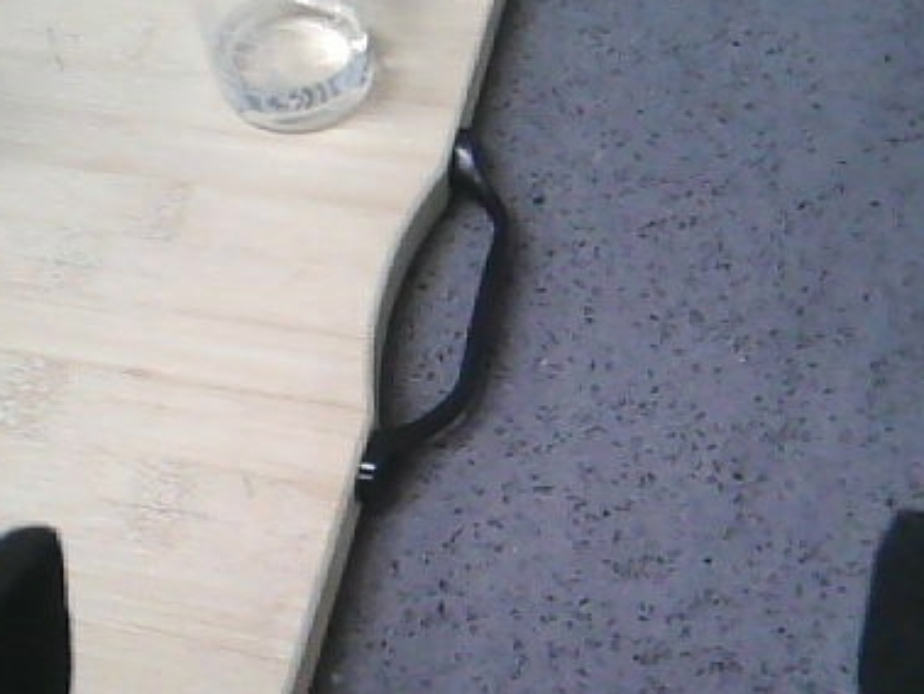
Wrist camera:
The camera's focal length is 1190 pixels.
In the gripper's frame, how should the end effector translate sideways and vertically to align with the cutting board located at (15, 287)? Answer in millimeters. 117 mm to the left, 39 mm down
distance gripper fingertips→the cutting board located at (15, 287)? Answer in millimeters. 226 mm
